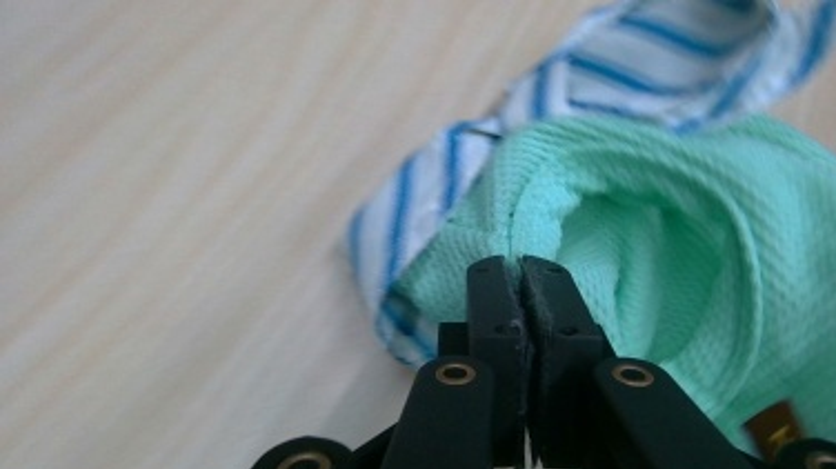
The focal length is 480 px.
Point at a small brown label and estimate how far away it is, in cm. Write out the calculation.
Pixel: (774, 427)
Edge pixels: (754, 444), (795, 416)
Apparent size = √((795 - 754)² + (444 - 416)²) = 50 px
Actual size ≈ 1.0 cm
Distance from the camera = focal length × actual size / apparent size = 480 × 1.0 / 50 = 9.6 cm
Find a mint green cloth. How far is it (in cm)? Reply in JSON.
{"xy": [757, 272], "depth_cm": 10.5}
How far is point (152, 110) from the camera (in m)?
0.169
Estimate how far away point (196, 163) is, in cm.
15.9
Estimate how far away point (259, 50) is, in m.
0.182
